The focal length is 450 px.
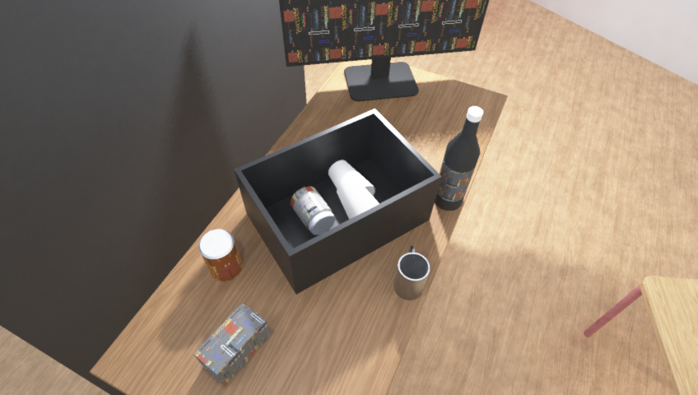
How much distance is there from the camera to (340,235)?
919 millimetres

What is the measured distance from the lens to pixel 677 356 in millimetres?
1311

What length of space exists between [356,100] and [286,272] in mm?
635

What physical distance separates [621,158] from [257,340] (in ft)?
7.549

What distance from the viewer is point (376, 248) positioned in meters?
1.068

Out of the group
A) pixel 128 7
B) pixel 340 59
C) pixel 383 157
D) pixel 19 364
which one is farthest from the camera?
pixel 19 364

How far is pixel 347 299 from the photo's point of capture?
0.992 metres

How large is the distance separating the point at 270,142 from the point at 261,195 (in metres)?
0.656

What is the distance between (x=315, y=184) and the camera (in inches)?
46.64

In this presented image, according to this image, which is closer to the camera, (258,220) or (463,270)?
(258,220)

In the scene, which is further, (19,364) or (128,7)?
(19,364)

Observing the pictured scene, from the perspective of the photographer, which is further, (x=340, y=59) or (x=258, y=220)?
(x=340, y=59)

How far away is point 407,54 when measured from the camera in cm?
137.9

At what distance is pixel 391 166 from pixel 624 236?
1.547m

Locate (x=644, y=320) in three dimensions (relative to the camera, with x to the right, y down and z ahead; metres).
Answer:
(1.228, 0.511, 1.861)

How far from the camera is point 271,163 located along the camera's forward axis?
1030 mm

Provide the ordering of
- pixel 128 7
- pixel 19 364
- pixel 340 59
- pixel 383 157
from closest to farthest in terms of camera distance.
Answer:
pixel 128 7 → pixel 383 157 → pixel 340 59 → pixel 19 364

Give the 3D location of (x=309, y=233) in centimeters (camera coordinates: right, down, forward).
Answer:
(-9.7, 8.7, 109.2)

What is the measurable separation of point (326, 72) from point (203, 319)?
7.009 ft

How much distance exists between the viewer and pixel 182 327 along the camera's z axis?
0.947m

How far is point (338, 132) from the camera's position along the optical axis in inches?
42.89

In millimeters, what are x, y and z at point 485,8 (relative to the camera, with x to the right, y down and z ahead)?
(394, -546, 1296)

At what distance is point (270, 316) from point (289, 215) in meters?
0.265
